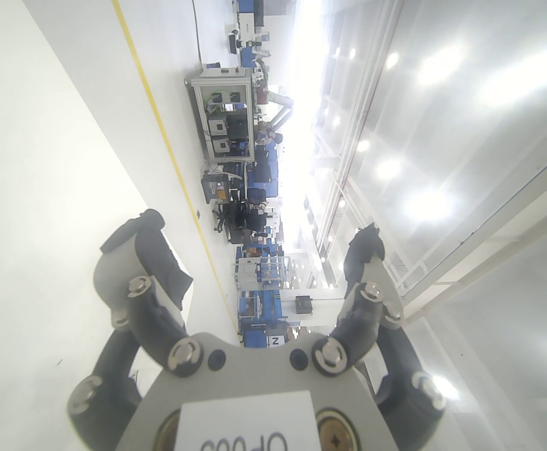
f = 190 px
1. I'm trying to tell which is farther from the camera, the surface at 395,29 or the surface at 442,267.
The surface at 395,29.
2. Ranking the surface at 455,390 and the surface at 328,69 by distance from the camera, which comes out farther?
The surface at 328,69.
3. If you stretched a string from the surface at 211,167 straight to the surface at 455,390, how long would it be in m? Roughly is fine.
5.9m.
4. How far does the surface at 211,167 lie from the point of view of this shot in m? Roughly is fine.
3.6m.
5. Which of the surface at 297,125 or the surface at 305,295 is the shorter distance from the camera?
The surface at 297,125.
